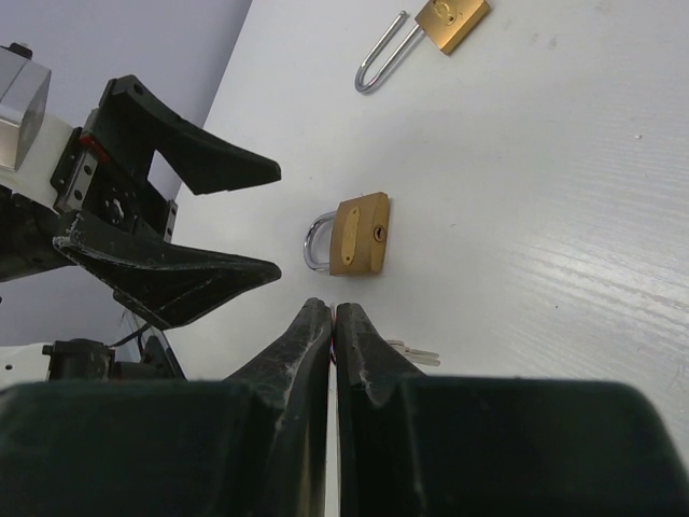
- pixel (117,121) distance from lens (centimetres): 27.0
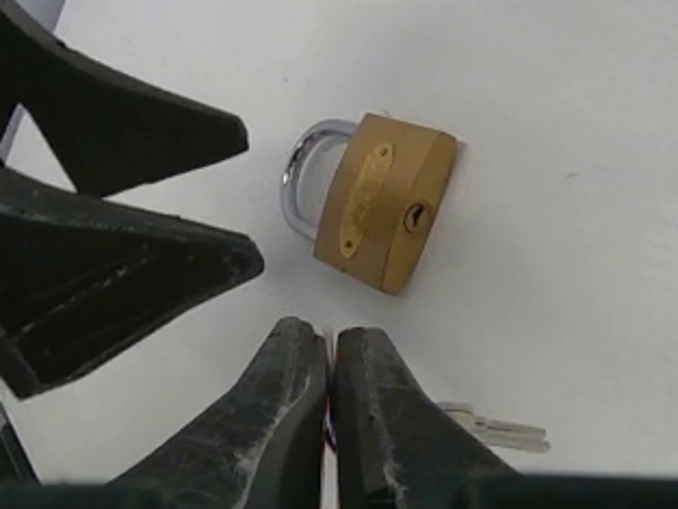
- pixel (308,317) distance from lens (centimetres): 38.3
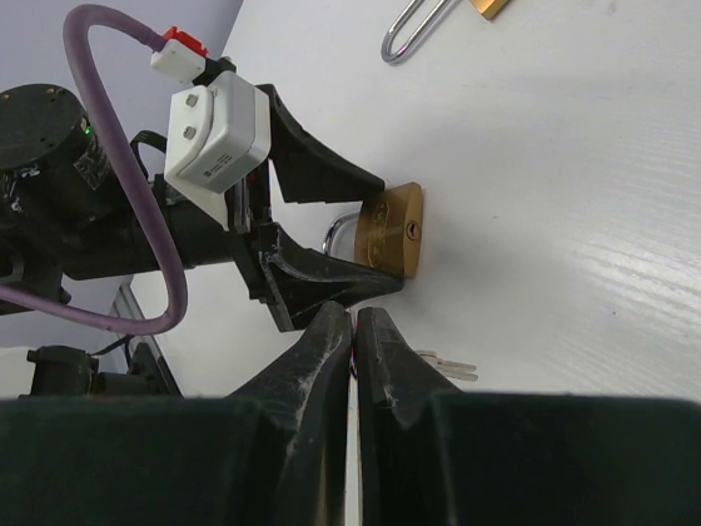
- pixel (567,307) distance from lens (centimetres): 24.6
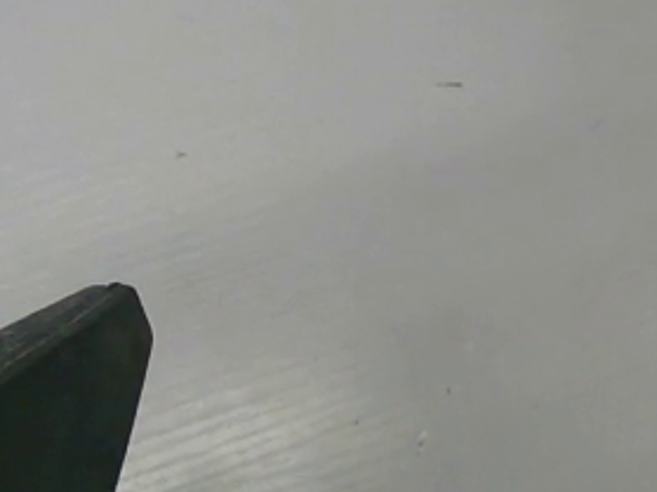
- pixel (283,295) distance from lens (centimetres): 27.6
